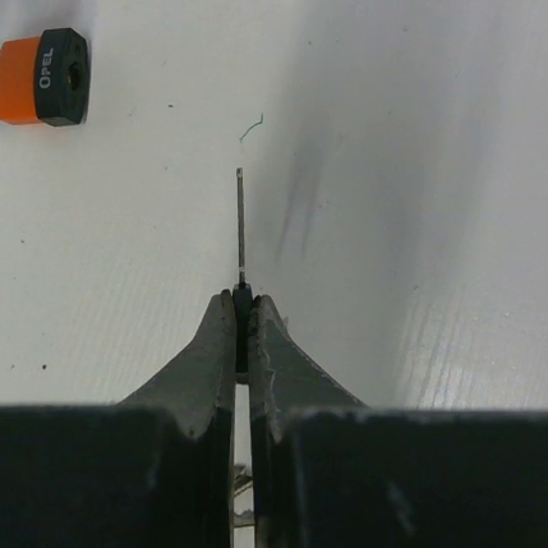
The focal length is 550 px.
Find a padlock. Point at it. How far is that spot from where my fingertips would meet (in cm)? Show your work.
Where the fingertips would meet: at (244, 305), depth ≈ 15.0 cm
Padlock: at (36, 63), depth ≈ 26.5 cm
Ahead = object depth - fingertip depth = 26.5 - 15.0 = 11.5 cm
Right of the fingertips ≈ -10.2 cm
Down from the fingertips ≈ -10.4 cm
Total distance = √(ahead² + right² + down²) = √(11.5² + (-10.2)² + (-10.4)²) = 18.6 cm
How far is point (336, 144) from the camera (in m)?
0.256
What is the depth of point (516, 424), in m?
0.034
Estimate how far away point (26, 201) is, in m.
0.286
